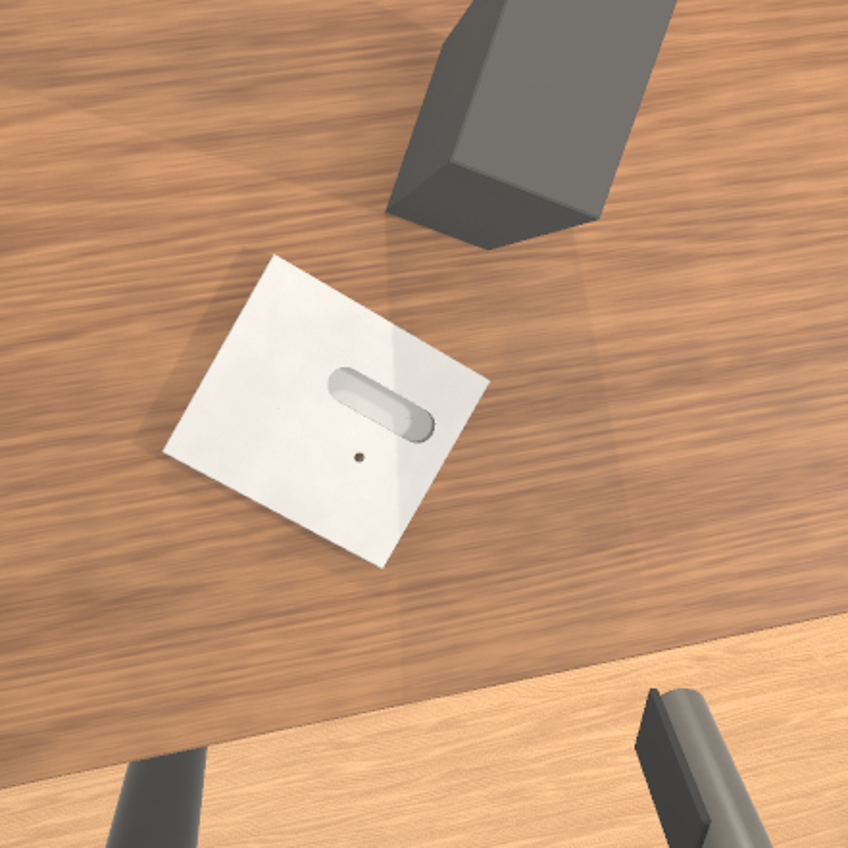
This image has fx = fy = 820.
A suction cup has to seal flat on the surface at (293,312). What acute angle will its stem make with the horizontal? 90°
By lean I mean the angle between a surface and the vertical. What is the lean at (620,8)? 90°
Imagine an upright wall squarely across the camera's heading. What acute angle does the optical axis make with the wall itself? 14°
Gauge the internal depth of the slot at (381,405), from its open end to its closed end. 0.3 inches
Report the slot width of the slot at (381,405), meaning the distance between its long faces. 0.7 inches
